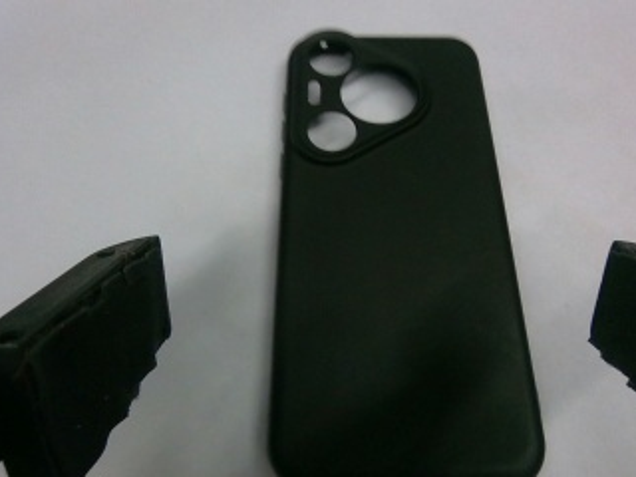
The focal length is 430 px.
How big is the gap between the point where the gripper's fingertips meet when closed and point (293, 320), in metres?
0.034

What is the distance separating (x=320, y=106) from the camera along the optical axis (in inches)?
6.35

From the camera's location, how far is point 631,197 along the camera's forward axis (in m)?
0.153

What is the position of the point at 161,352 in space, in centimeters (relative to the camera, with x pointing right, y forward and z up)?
(-4.9, 13.8, -3.6)

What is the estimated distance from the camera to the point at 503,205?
14.7 cm

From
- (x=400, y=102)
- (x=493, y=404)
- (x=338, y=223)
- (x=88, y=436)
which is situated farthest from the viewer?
(x=400, y=102)

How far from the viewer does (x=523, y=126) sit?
0.167 metres

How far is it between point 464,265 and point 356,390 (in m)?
0.052

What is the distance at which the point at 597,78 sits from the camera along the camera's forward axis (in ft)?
0.573

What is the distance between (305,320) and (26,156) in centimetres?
12.8

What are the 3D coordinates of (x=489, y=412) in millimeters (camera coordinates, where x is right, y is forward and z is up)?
(48, 119, -49)

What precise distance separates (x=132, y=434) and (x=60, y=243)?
71mm

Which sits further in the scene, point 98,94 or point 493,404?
point 98,94

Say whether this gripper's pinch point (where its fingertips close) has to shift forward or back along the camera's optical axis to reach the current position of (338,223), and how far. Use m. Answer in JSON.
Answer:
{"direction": "forward", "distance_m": 0.030}

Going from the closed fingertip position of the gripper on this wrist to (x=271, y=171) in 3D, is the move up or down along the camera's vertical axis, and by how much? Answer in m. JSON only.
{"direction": "up", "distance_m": 0.033}

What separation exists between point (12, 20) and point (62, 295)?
19.3 centimetres

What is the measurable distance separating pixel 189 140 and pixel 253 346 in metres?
0.084

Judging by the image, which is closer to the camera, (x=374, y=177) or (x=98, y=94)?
(x=374, y=177)

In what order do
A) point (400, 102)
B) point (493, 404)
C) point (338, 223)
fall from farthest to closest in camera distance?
point (400, 102), point (338, 223), point (493, 404)

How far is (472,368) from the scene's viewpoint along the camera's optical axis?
0.124 meters

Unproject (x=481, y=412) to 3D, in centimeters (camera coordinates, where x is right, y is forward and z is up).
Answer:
(4.6, 11.9, -4.9)

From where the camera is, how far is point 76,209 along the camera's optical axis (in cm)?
16.0

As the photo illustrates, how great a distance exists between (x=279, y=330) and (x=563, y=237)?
0.341 feet

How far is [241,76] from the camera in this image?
0.594 feet

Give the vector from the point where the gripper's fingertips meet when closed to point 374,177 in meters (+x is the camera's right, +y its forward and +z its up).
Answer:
(0.004, 0.036, 0.029)

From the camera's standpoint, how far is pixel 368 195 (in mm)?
146

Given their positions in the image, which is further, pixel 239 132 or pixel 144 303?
pixel 239 132
